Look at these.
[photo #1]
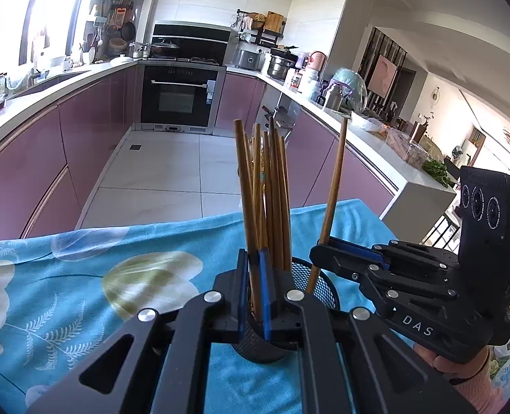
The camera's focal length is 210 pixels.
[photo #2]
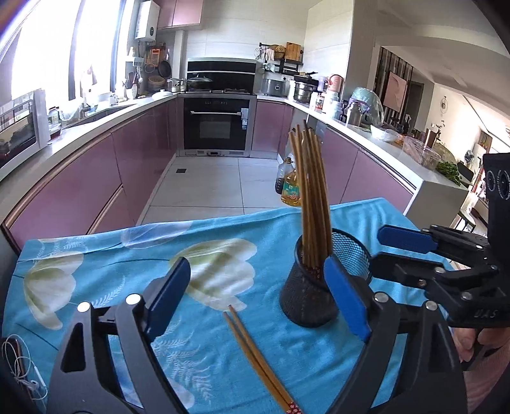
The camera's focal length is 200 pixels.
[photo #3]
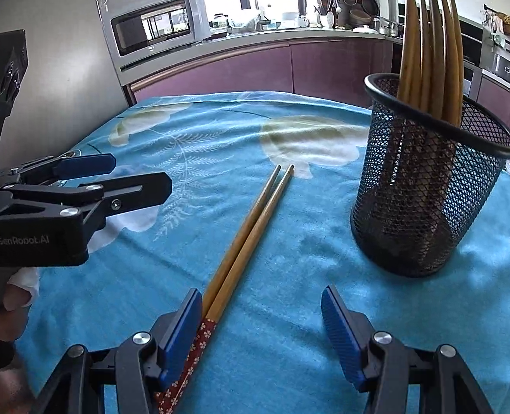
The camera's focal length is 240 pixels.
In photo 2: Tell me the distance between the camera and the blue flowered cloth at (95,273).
~0.208 m
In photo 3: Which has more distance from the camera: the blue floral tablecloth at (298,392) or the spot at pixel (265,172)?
The spot at pixel (265,172)
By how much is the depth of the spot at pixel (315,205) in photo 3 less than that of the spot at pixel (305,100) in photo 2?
1.626 m
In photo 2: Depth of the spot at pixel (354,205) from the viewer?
~0.446 m
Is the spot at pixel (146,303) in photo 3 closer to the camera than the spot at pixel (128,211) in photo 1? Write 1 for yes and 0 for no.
1
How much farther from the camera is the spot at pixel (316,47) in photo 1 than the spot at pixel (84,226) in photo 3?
1.366 m
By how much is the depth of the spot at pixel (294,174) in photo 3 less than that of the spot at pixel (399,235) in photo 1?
0.548 m
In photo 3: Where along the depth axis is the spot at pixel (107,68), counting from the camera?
~0.417 m
